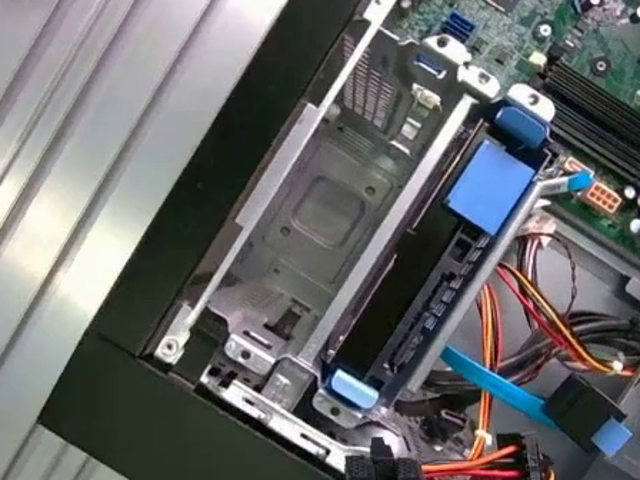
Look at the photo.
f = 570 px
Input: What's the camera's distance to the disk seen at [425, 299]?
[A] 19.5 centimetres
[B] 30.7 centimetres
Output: A
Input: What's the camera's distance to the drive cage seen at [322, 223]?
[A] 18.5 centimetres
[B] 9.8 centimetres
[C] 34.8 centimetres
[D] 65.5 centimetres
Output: C
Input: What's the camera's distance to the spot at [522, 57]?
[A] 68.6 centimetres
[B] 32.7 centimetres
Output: B
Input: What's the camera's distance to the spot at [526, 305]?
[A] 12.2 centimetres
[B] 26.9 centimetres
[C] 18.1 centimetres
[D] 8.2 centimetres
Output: B
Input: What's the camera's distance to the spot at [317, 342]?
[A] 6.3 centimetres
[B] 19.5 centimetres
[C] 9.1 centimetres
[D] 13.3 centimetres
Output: B
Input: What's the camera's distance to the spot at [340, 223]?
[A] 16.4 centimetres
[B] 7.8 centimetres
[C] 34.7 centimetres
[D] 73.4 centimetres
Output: C
